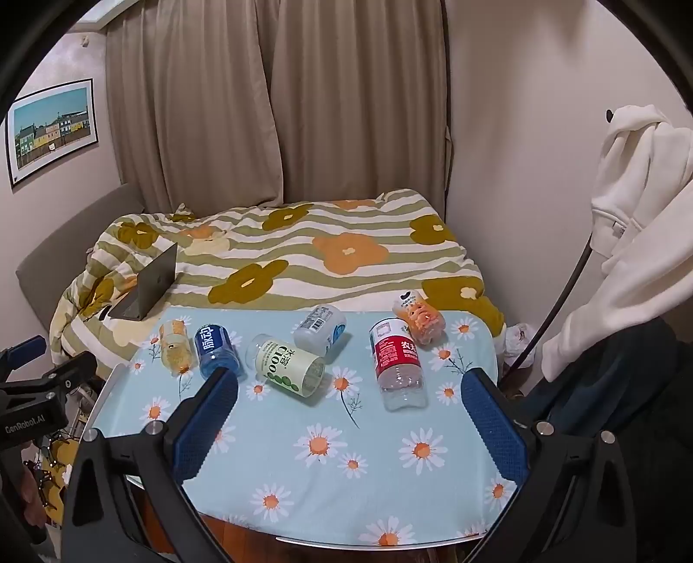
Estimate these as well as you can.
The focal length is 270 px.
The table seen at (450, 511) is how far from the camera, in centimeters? ~22.1 centimeters
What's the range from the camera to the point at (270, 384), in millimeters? ~388 millimeters
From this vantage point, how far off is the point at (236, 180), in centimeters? ~143.0 centimeters
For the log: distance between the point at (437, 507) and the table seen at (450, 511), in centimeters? ~1.8 centimeters
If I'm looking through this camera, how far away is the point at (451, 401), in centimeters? ~34.9 centimeters
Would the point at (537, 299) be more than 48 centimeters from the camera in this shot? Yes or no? Yes
